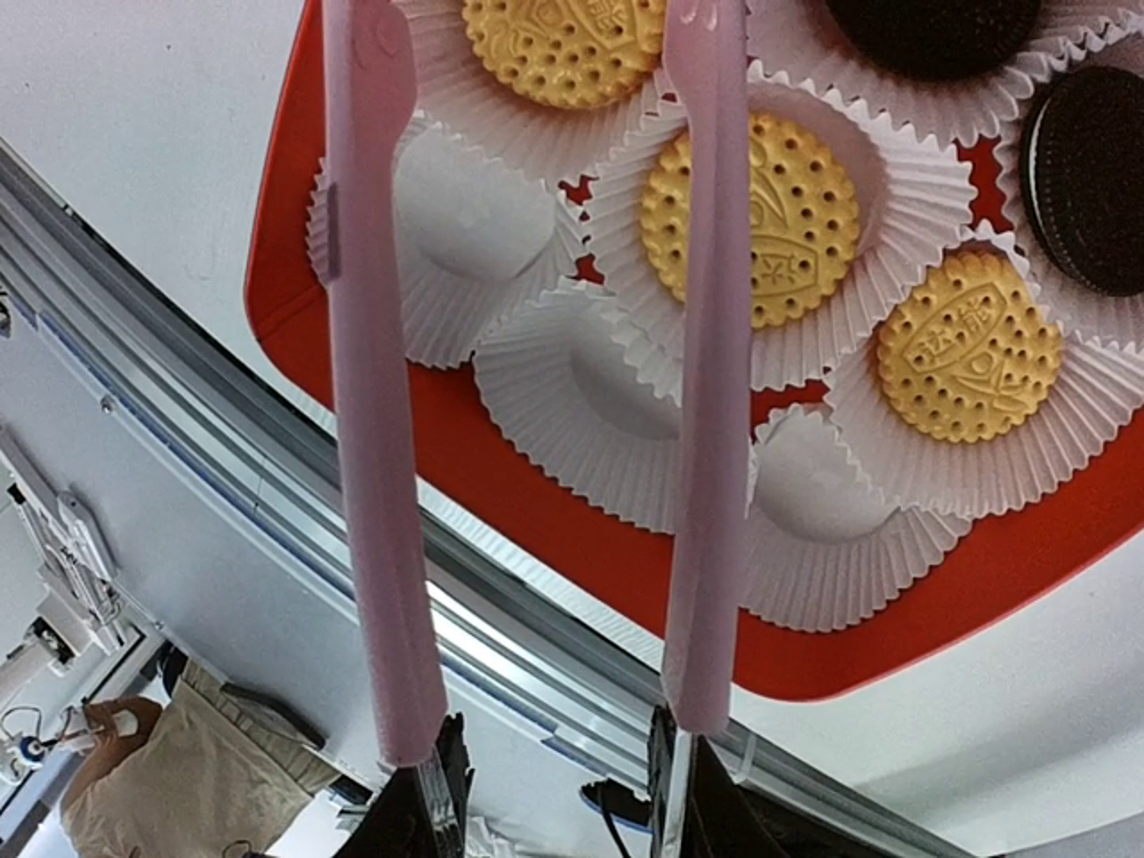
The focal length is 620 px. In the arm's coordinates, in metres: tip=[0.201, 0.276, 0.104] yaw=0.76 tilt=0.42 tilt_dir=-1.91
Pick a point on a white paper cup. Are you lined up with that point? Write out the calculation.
White paper cup: pixel (796, 36)
Going straight down, the gripper lands at: (684, 424)
Gap right in the image ~ 0.017 m
Gap up in the image ~ 0.100 m
Image right, in the arm's axes = (cos(yaw), sin(yaw)) = (cos(0.76), sin(0.76)) = (0.725, 0.689)
Image up, in the arm's axes = (-sin(yaw), cos(yaw)) = (-0.689, 0.725)
Move = gap right * image right + gap up * image up = 0.017 * (0.725, 0.689) + 0.100 * (-0.689, 0.725) = (-0.057, 0.084) m
Target = tip + move = (0.201, 0.276) + (-0.057, 0.084) = (0.144, 0.360) m
Length of the move = sqrt((-0.057)**2 + 0.084**2) = 0.102 m
Lined up (within 0.02 m)? 0.102 >= 0.02, so no
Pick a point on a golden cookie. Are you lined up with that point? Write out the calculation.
Golden cookie: pixel (971, 353)
Going straight down, the gripper lands at: (684, 424)
Gap right in the image ~ 0.067 m
Gap up in the image ~ 0.040 m
Image right, in the arm's axes = (cos(yaw), sin(yaw)) = (cos(0.76), sin(0.76)) = (0.725, 0.689)
Image up, in the arm's axes = (-sin(yaw), cos(yaw)) = (-0.689, 0.725)
Move = gap right * image right + gap up * image up = 0.067 * (0.725, 0.689) + 0.040 * (-0.689, 0.725) = (0.021, 0.075) m
Target = tip + move = (0.201, 0.276) + (0.021, 0.075) = (0.222, 0.351) m
Length of the move = sqrt(0.021**2 + 0.075**2) = 0.078 m
Lined up (within 0.02 m)? 0.078 >= 0.02, so no
